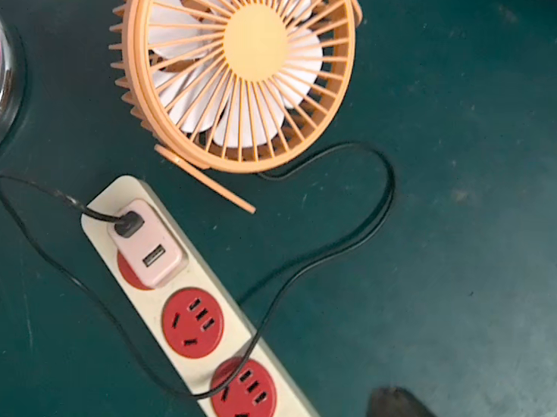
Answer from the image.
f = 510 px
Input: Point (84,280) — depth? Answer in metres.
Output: 0.333
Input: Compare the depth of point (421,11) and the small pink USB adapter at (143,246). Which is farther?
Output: point (421,11)
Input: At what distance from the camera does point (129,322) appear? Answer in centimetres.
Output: 33.1
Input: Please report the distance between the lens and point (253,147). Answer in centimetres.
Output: 26.8
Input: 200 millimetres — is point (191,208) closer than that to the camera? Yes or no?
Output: No
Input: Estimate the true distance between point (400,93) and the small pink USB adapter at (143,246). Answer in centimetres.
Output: 18.5
